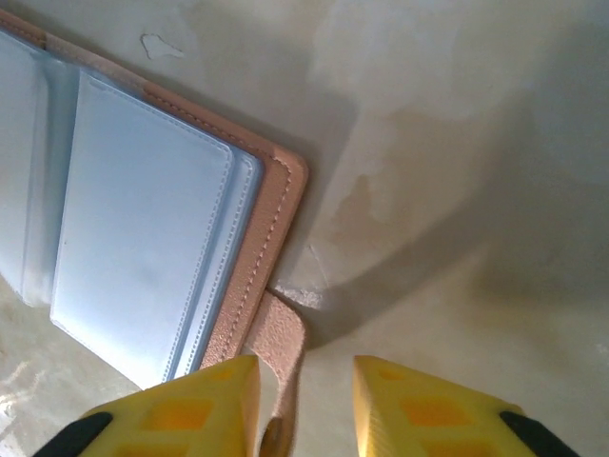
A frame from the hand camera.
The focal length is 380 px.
is the camera less than 0.2 metres away from point [598, 277]
yes
Does point [486, 109] or point [86, 41] sit farther from the camera?
point [86, 41]
closest to cam between point [297, 54] and point [27, 411]?
point [297, 54]
Work out how far point [304, 341] is from the camera's viewpoint. Report lengths in m.
about 0.112 metres
